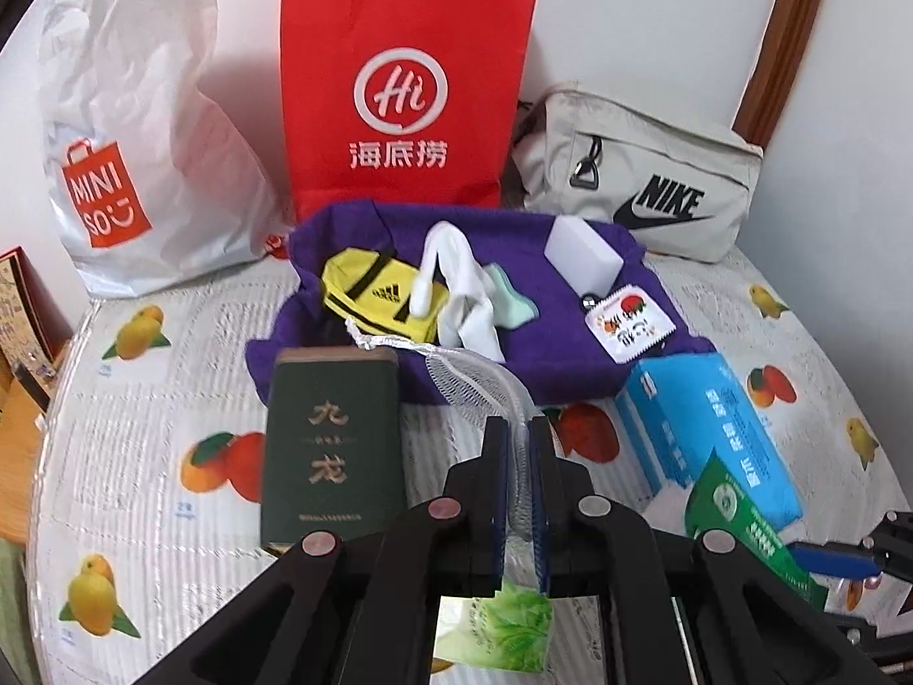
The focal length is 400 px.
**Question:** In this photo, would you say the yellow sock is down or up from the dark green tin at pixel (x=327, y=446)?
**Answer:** up

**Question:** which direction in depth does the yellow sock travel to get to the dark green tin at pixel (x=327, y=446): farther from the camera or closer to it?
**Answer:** closer

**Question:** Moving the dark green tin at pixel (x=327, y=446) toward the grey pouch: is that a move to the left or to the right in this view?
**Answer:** right

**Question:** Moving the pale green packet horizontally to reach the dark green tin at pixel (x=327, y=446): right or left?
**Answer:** left

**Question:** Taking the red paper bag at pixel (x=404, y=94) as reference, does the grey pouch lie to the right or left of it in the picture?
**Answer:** right

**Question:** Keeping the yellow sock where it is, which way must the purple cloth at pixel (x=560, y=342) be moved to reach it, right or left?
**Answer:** left

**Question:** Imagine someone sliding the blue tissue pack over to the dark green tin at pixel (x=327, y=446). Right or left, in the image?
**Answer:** left

